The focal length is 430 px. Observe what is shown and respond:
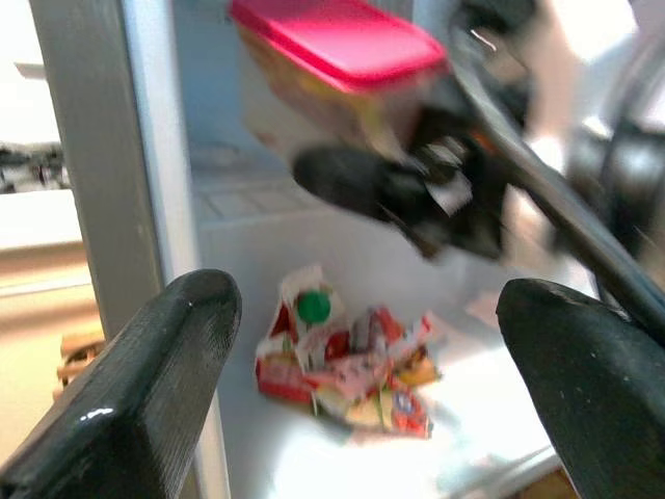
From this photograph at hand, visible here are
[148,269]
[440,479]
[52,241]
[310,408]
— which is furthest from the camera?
[52,241]

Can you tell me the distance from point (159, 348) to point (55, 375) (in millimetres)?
635

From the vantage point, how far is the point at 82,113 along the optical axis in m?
0.117

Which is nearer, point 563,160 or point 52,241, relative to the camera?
point 563,160

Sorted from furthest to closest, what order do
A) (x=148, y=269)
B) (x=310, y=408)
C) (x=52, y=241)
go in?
(x=52, y=241) > (x=310, y=408) > (x=148, y=269)

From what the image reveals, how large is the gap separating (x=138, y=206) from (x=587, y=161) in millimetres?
132

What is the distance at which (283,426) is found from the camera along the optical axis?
13.79 inches

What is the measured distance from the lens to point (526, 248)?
0.424ft

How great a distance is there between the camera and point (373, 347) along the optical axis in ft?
1.209

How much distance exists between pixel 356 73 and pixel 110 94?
8.4 cm

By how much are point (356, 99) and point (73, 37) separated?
0.092 m

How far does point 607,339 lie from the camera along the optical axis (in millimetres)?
66

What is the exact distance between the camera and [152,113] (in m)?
0.128

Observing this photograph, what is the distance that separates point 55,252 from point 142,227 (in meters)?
0.475

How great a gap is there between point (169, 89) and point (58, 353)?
0.573m

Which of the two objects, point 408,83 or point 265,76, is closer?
point 408,83

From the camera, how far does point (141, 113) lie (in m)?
0.126

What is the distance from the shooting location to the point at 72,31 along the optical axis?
0.109 metres

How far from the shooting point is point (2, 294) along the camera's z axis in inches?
20.01

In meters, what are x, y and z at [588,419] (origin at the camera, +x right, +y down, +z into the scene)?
(0.041, 0.027, 0.067)

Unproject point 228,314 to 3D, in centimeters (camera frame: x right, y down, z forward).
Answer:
(-2.3, 1.4, 9.2)

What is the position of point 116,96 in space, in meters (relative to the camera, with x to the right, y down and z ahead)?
(-0.062, -0.045, 0.120)

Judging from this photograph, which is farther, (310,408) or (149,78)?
(310,408)
